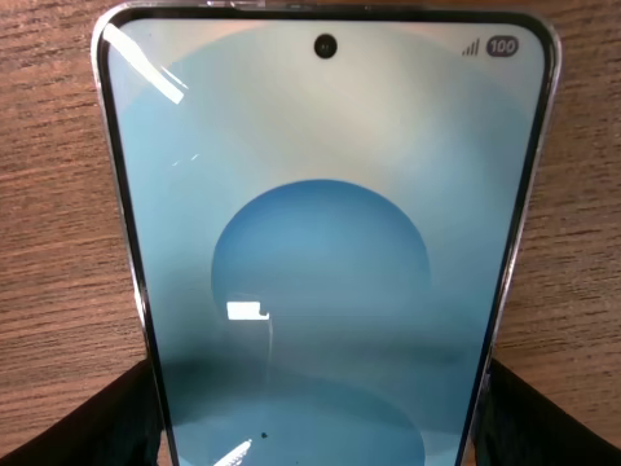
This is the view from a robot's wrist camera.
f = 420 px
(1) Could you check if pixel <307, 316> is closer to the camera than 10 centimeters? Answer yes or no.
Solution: Yes.
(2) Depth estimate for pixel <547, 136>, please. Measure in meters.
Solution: 0.075 meters.
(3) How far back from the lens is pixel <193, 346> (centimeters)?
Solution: 8.2 centimeters.
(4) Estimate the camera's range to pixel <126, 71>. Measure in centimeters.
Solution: 6.3 centimeters.
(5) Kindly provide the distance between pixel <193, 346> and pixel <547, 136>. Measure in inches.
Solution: 3.0 inches.
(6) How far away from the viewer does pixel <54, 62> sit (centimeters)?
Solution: 7.1 centimeters.
